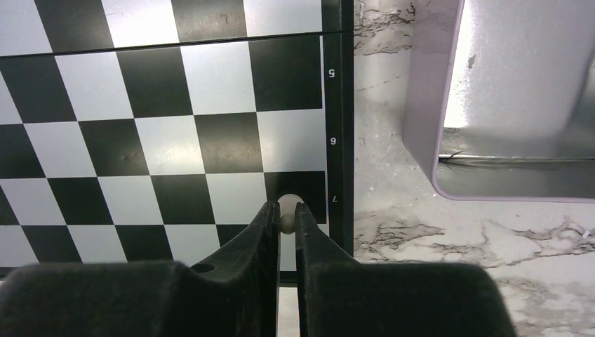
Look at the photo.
How far does the point at (477,208) lie from the point of view of this shot? [centimetres]

17.3 centimetres.

the depth at the point at (438,109)? [centimetres]

10.8 centimetres.

Depth estimate for the point at (509,158), please. [centimetres]

15.7 centimetres.

Let me know the depth of the point at (222,18). [centimetres]

13.1 centimetres.

hey which is further back, the point at (67,92) or the point at (234,252)

The point at (67,92).

Distance of the point at (222,18) relative to the point at (477,208)? [centimetres]

16.6 centimetres.

